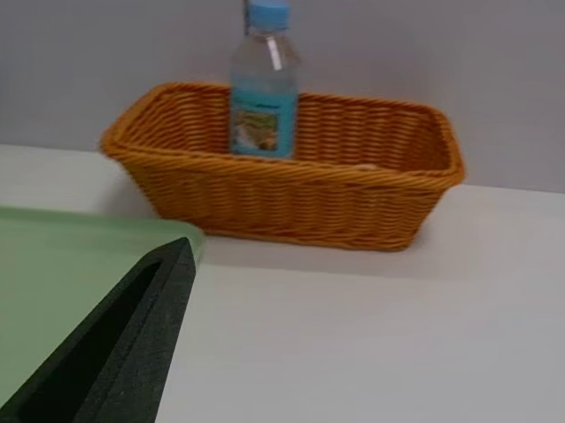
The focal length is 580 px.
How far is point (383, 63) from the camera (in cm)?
58.3
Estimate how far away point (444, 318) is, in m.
0.439
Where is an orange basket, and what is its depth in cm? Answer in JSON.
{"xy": [350, 196], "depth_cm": 46.0}
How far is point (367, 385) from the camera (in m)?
0.371
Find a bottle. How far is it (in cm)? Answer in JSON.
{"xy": [263, 65], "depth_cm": 47.9}
